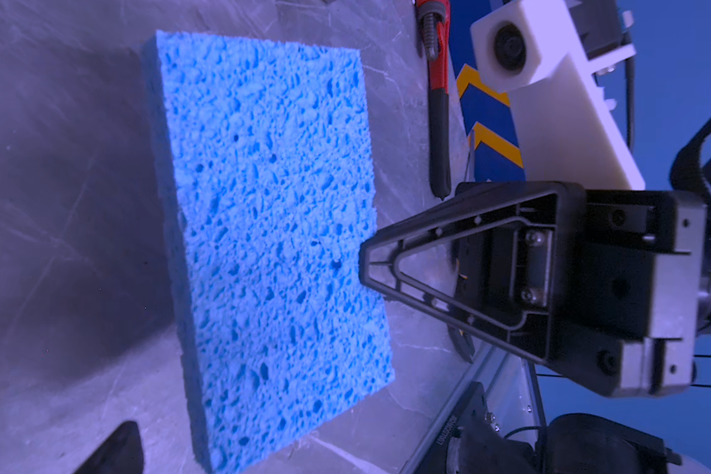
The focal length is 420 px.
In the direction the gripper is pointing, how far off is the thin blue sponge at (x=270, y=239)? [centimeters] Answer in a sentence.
Depth-wise, along the approach, the thin blue sponge at (x=270, y=239) lies in front of the fingers by 5.9 cm.
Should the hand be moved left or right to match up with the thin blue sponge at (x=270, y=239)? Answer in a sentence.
Horizontally, the thin blue sponge at (x=270, y=239) is offset from the gripper to the left.
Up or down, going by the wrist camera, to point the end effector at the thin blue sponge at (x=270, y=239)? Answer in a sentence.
For the jaws to point directly at the thin blue sponge at (x=270, y=239), the camera frame direction is up.
